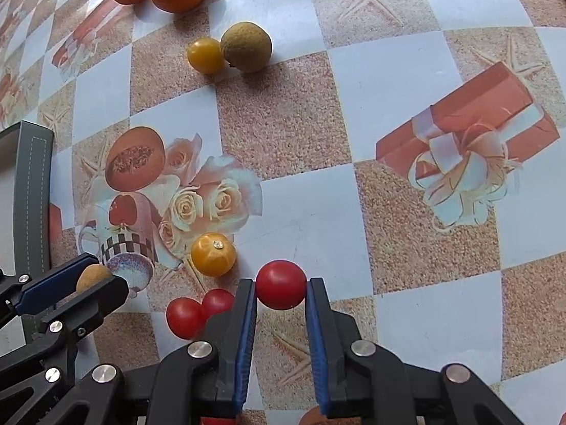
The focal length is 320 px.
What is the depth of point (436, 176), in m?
0.135
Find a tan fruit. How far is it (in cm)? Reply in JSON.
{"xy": [245, 43], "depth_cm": 14.2}
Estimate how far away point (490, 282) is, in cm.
12.5
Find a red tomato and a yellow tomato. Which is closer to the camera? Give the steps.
Red tomato: pixel (279, 282), depth ≈ 11.7 cm
Yellow tomato: pixel (214, 252), depth ≈ 14.7 cm
Comparison: 11.7 < 14.7
Closer: red tomato
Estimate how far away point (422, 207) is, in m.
0.137
